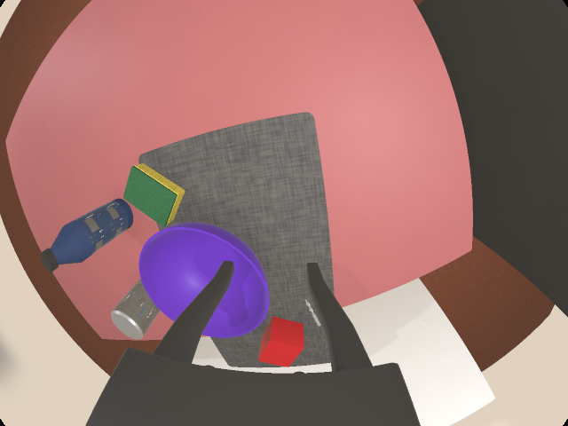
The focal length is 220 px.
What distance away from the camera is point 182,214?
319 millimetres

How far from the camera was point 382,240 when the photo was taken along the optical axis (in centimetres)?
32.2

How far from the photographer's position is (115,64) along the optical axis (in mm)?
232

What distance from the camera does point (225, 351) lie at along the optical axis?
0.438 meters

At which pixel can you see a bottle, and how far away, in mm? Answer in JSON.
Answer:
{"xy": [88, 234], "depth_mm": 218}

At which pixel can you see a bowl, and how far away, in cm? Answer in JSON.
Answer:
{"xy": [193, 268], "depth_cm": 34.5}

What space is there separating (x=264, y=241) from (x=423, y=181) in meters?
0.265

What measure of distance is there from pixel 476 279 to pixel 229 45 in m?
2.124

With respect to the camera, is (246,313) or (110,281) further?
(110,281)

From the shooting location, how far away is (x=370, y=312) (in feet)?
2.260

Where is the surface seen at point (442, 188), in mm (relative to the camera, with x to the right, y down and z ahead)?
(256, -39, 287)

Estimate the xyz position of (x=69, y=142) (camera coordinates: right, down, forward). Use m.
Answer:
(-0.442, -0.146, 0.277)

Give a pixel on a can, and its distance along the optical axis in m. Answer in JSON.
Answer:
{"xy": [135, 312], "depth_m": 0.289}

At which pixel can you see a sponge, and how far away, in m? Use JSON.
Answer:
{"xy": [153, 193], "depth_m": 0.276}

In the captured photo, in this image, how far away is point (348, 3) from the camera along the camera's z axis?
200 mm

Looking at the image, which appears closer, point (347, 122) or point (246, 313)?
point (347, 122)

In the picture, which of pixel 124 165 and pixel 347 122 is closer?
pixel 347 122

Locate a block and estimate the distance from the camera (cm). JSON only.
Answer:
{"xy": [281, 342], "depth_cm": 33.1}

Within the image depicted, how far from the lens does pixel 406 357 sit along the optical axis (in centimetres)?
46.7

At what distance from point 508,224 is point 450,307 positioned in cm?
172.0

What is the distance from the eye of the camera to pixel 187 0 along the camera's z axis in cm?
19.9

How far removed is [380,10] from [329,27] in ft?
0.305
